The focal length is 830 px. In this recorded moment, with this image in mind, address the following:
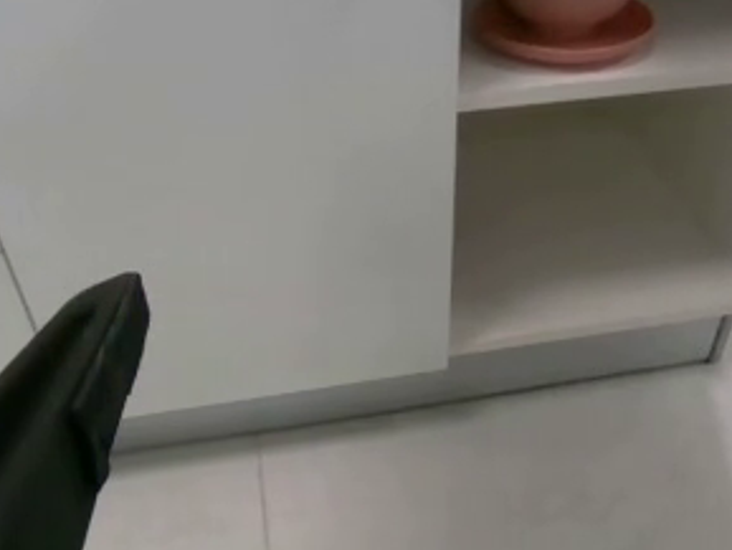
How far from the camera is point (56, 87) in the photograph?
0.64 meters

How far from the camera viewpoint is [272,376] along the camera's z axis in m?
0.82

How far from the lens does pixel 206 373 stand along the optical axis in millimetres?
806

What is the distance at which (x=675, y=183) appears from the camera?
104.3 centimetres

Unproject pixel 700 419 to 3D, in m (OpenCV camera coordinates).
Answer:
(0.382, 0.165, 0.919)

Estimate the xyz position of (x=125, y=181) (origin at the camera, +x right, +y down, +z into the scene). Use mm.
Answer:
(-190, -73, 685)

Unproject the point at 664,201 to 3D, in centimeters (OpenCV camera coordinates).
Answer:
(37.5, -9.0, 103.4)

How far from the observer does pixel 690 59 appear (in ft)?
2.49

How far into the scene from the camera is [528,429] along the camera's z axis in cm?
91.9

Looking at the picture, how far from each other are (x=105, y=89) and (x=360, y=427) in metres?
0.46

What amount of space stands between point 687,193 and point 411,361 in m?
0.43

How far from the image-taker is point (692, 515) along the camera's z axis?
83.1 cm

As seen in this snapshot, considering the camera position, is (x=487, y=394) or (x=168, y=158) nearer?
(x=168, y=158)

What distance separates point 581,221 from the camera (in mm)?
1014

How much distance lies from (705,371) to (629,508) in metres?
0.23

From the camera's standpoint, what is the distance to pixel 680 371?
38.35 inches

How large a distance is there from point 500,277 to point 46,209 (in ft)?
1.60

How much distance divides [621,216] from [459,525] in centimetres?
43.6

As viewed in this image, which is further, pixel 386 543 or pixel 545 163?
pixel 545 163

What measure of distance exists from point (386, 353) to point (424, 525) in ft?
0.60

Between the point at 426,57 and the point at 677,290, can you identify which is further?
the point at 677,290
